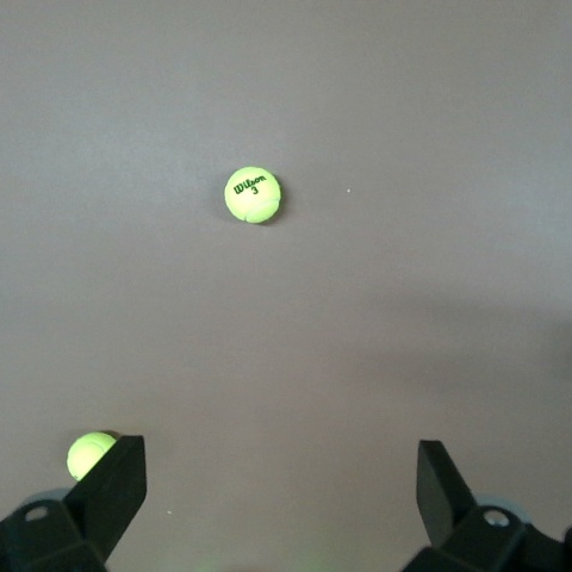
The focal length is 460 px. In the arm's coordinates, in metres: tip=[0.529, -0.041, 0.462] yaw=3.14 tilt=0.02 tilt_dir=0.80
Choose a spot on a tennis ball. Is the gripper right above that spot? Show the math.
Tennis ball: pixel (253, 191)
Spot straight below the gripper: (309, 300)
Gap right in the picture ~ -0.064 m
Gap up in the picture ~ 0.144 m
Picture right, in the arm's axes = (cos(yaw), sin(yaw)) = (cos(3.14), sin(3.14)) = (-1.000, 0.002)
Picture up, in the arm's axes = (-sin(yaw), cos(yaw)) = (-0.002, -1.000)
Move = gap right * picture right + gap up * picture up = -0.064 * (-1.000, 0.002) + 0.144 * (-0.002, -1.000) = (0.064, -0.144) m
Goal = tip + move = (0.529, -0.041) + (0.064, -0.144) = (0.593, -0.185) m
Length of the move = sqrt(0.064**2 + (-0.144)**2) = 0.158 m
Lined up (within 0.02 m)? 0.158 >= 0.02, so no
